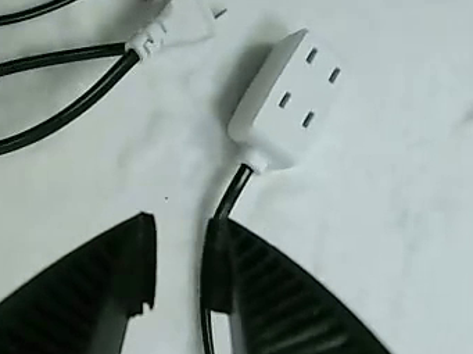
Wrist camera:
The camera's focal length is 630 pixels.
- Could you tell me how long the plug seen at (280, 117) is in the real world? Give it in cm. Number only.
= 6
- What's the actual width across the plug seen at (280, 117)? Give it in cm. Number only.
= 3
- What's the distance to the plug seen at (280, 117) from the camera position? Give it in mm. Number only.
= 231
